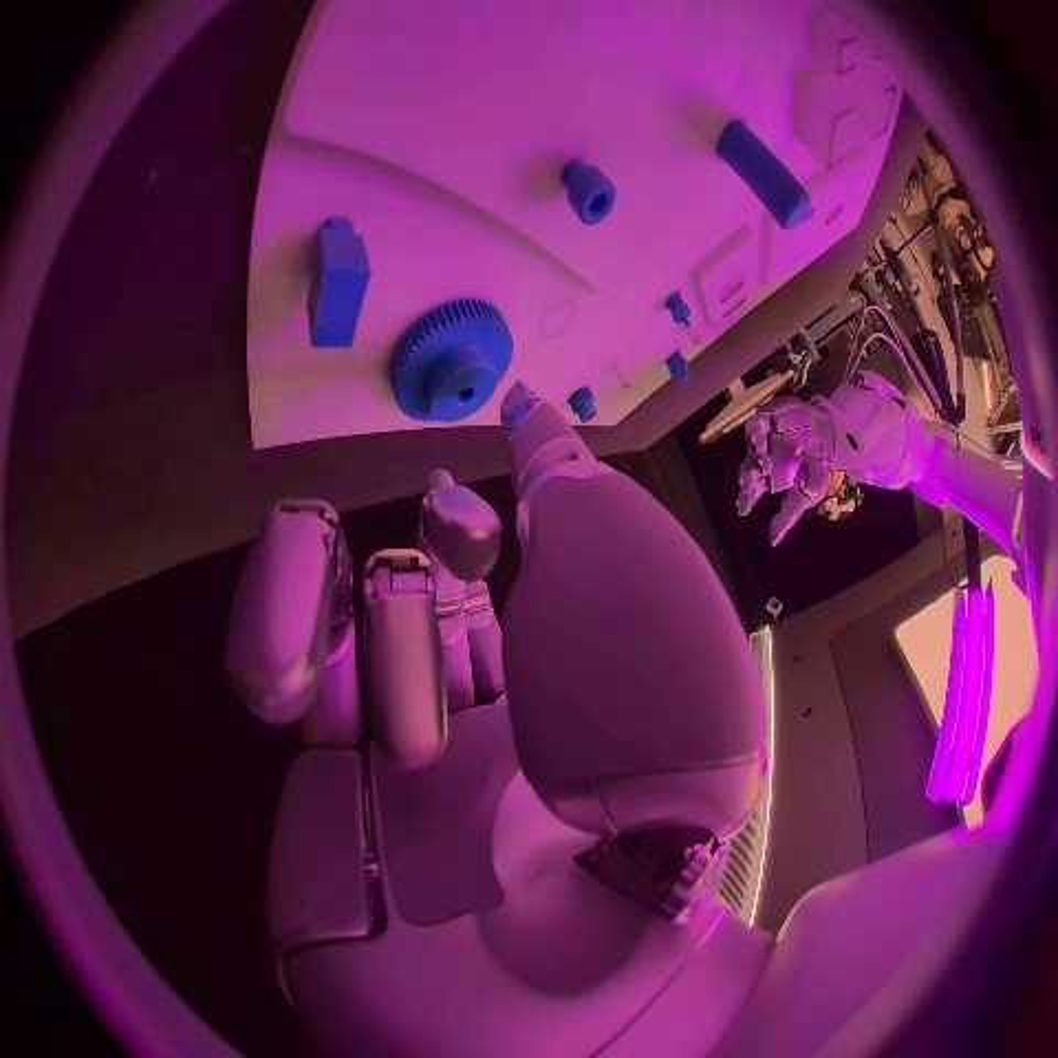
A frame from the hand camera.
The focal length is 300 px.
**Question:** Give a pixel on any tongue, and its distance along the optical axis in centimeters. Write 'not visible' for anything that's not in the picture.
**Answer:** not visible

